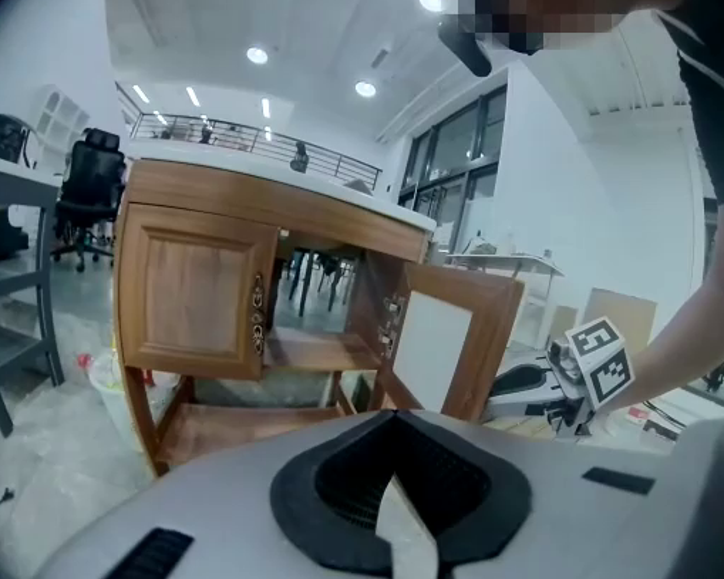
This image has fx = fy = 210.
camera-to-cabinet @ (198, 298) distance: 0.33 m
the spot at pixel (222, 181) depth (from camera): 0.31 m
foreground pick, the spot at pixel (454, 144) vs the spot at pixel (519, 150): the spot at pixel (519, 150)
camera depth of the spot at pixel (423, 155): 4.89 m
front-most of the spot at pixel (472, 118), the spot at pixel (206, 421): the spot at pixel (206, 421)
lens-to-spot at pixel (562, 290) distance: 1.58 m
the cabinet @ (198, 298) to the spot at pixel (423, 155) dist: 5.99 m
